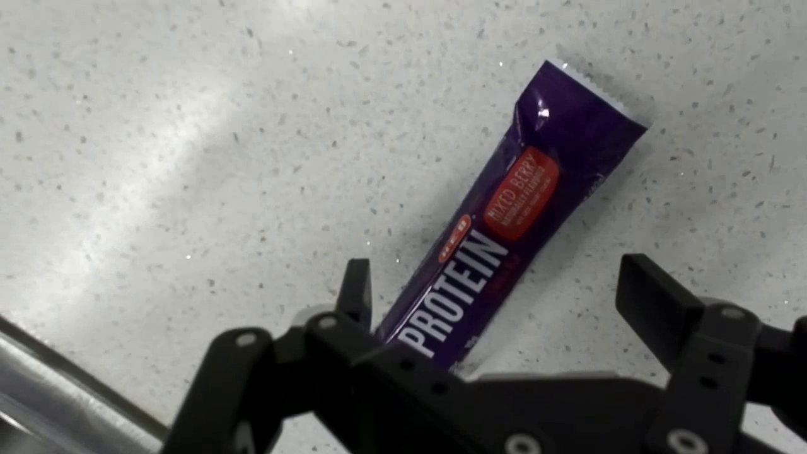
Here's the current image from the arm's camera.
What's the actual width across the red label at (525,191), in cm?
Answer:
That'd be about 1.9 centimetres.
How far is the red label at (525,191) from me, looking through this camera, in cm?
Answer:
17.5 centimetres.
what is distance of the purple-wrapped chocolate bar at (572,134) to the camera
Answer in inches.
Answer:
It's roughly 6.8 inches from the lens.
